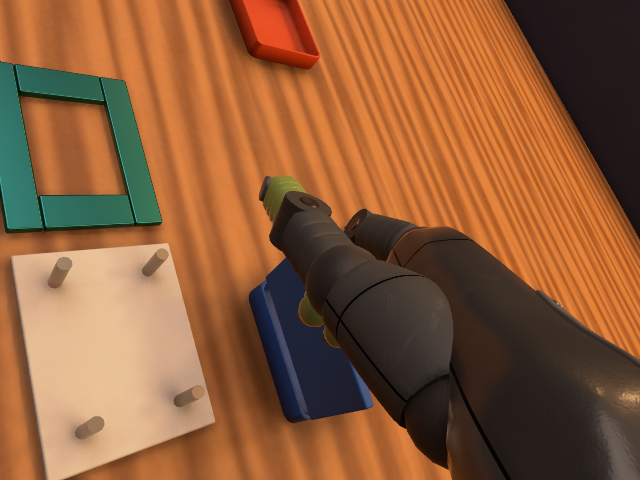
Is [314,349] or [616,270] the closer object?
[314,349]

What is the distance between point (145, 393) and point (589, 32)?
1526mm

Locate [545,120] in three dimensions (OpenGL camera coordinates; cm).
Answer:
(60.4, 32.0, -123.6)

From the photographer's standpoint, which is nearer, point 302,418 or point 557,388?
point 557,388

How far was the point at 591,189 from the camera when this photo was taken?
3.996 ft

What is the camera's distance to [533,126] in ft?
3.80

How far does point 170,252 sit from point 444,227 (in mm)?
323

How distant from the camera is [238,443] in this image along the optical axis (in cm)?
38.4

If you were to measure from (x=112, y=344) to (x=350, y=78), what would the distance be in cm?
55.2

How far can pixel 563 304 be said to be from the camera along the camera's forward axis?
0.84 metres

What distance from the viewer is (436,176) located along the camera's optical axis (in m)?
0.77

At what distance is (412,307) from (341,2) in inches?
33.44

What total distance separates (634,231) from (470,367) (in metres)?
1.47

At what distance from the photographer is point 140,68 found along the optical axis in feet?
1.61

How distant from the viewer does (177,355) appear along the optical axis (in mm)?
376

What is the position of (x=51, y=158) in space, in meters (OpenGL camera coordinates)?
(-0.228, 0.069, -0.392)

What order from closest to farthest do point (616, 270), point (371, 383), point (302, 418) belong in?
point (371, 383) → point (302, 418) → point (616, 270)

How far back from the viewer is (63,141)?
405mm

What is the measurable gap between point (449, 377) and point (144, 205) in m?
0.38

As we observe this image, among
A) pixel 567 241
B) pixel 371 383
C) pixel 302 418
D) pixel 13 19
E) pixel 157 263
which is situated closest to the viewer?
pixel 371 383

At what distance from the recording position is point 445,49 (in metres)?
1.03

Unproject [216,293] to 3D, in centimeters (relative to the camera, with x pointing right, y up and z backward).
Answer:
(-9.7, -5.0, -43.1)

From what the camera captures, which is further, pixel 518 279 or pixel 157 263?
pixel 157 263
